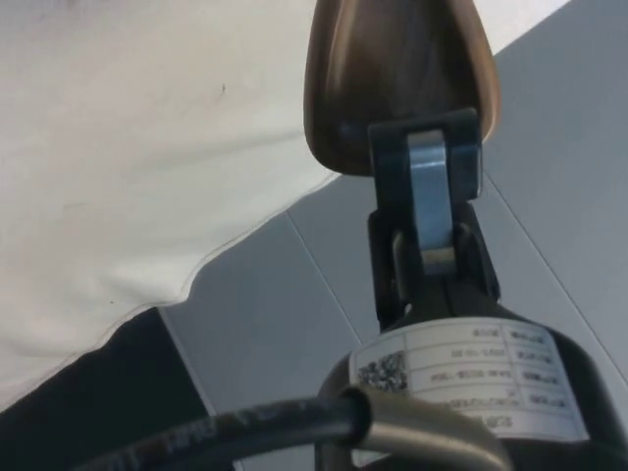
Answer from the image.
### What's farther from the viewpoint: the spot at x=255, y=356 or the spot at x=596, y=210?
The spot at x=255, y=356

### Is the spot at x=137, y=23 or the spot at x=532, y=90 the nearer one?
The spot at x=137, y=23

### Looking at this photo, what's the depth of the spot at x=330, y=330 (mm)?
About 803 mm

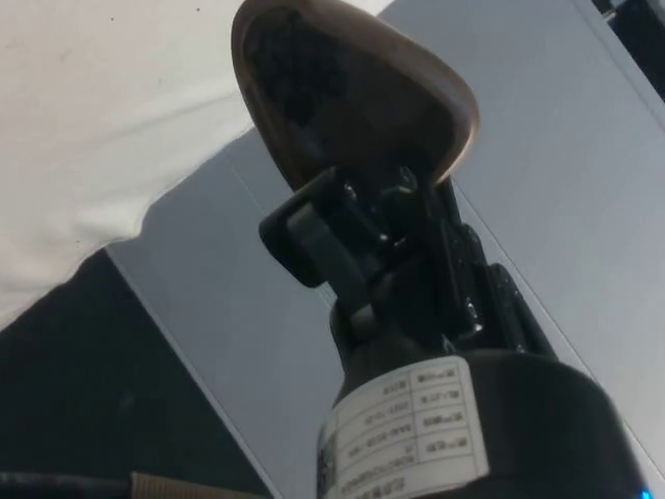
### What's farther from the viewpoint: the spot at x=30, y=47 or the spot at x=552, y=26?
The spot at x=552, y=26

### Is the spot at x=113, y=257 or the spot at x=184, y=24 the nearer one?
The spot at x=184, y=24

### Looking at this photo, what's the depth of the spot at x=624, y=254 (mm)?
About 951 mm

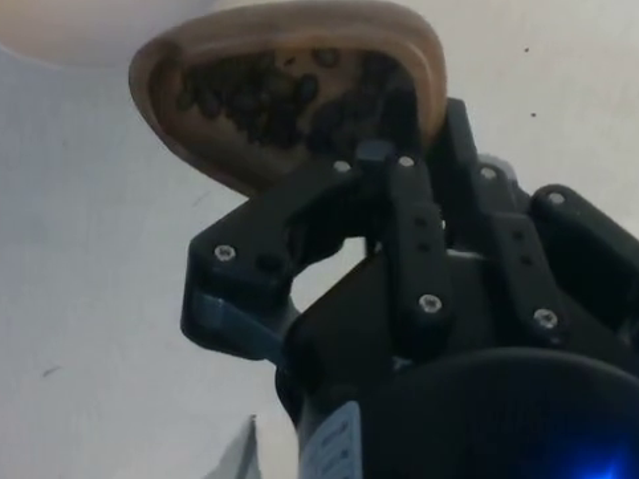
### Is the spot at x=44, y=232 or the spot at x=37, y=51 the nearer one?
The spot at x=37, y=51

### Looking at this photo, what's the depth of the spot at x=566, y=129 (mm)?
About 482 mm

